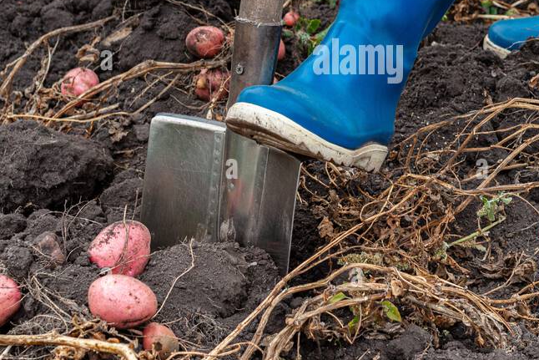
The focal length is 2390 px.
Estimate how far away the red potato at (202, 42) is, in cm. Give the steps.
Edges: (185, 42), (225, 42)
Physical span ≈ 4.4 cm
Apparent span = 225 - 185 = 40 px
Depth = focal length × physical span / apparent span = 2390 × 4.4 / 40 = 262.9 cm
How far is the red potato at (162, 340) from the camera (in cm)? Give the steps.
Edges: (141, 341), (178, 341)
Physical span ≈ 3.4 cm
Apparent span = 178 - 141 = 37 px
Depth = focal length × physical span / apparent span = 2390 × 3.4 / 37 = 219.6 cm
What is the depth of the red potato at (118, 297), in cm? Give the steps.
Edges: (87, 302), (157, 302)
Physical span ≈ 6.5 cm
Apparent span = 157 - 87 = 70 px
Depth = focal length × physical span / apparent span = 2390 × 6.5 / 70 = 221.9 cm
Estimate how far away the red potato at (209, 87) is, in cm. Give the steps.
Edges: (194, 85), (228, 84)
Physical span ≈ 3.8 cm
Apparent span = √((228 - 194)² + (85 - 84)²) = 34 px
Depth = focal length × physical span / apparent span = 2390 × 3.8 / 34 = 267.1 cm
